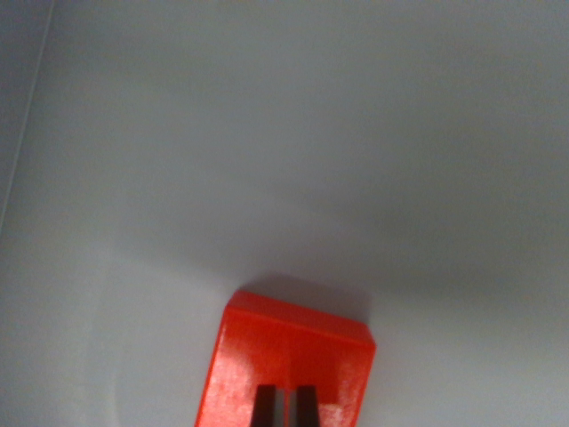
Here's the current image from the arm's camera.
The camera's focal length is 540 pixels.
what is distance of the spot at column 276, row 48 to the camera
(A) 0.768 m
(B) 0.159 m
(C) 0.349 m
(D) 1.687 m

(B) 0.159 m

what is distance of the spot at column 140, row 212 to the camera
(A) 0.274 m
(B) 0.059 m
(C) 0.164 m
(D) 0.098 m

(C) 0.164 m

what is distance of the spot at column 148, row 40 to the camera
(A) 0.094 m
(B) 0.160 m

(B) 0.160 m

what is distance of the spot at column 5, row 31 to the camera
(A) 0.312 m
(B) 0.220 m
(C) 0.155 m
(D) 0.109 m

(C) 0.155 m

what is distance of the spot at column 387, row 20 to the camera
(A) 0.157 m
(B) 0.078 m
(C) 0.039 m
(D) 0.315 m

(A) 0.157 m

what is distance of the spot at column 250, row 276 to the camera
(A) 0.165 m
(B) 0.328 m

(A) 0.165 m

